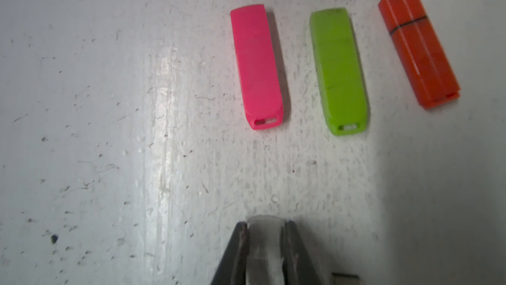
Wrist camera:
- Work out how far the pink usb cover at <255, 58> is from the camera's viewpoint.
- 10 cm
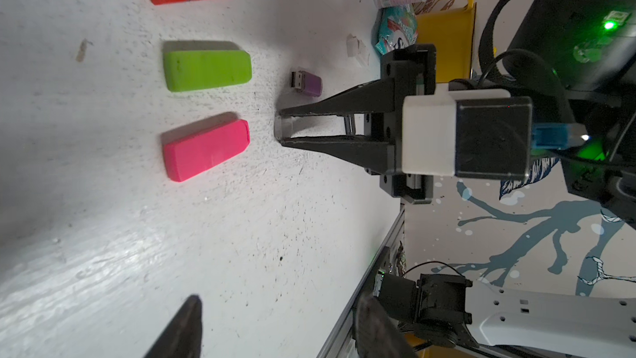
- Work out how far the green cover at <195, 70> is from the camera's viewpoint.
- 14 cm
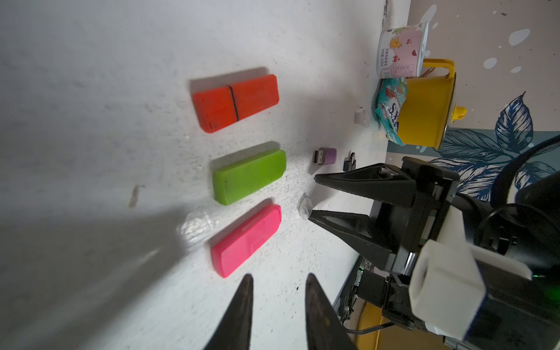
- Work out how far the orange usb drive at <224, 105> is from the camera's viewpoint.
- 9 cm
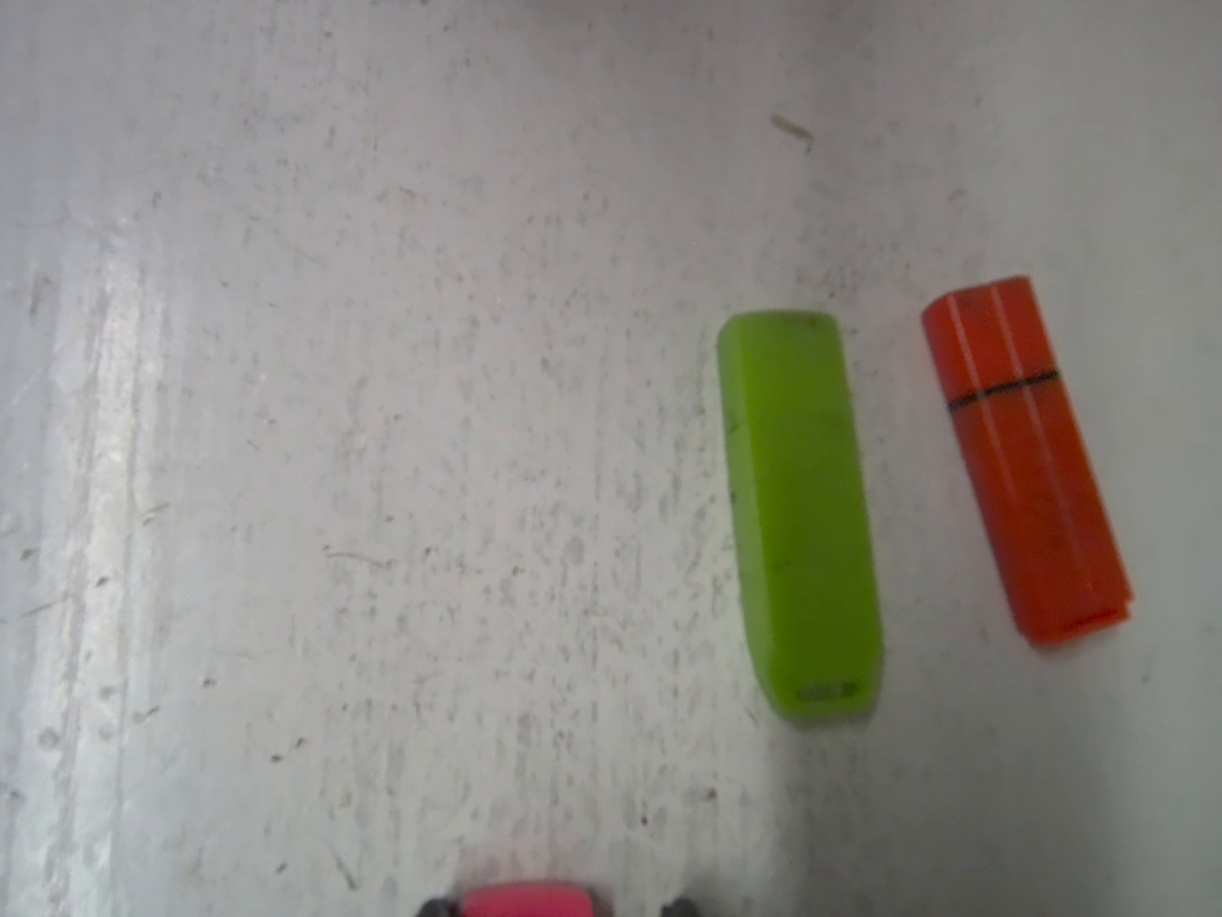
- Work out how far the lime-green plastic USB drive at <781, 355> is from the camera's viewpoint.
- 11 cm
